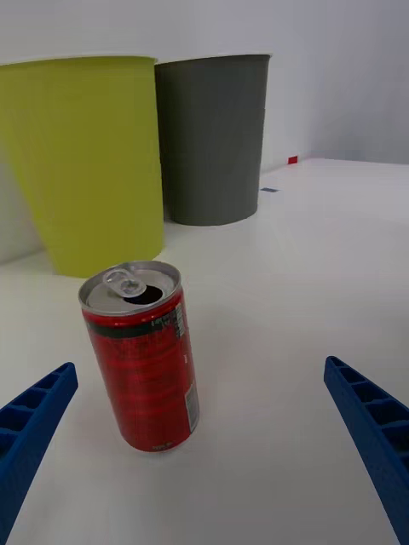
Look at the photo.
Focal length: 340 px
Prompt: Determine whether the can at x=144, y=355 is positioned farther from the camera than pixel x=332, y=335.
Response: No.

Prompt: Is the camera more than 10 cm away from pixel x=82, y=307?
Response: Yes.

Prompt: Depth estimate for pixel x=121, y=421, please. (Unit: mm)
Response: It's roughly 192 mm from the lens.

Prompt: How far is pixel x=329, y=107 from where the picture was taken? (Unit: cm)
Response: Maybe 90.4 cm.

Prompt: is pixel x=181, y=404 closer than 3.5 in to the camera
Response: No.

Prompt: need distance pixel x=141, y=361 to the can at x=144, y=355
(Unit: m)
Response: Estimated: 0.004 m.

